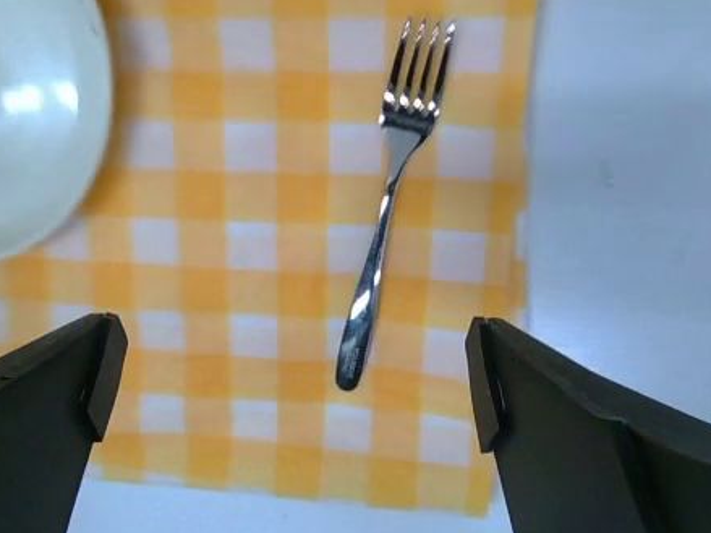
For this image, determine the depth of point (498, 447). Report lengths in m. 0.137 meters
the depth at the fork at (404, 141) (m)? 0.304 meters
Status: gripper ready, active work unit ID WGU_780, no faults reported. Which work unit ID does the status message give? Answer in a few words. Work unit ID WGU_780
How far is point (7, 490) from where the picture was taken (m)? 0.099 meters
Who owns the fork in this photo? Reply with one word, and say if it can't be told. Unknown
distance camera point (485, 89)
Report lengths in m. 0.294 meters
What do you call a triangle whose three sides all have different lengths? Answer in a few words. A scalene triangle
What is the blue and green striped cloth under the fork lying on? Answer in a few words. The cloth is yellow and white checked, on a white surface.
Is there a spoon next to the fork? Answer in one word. No
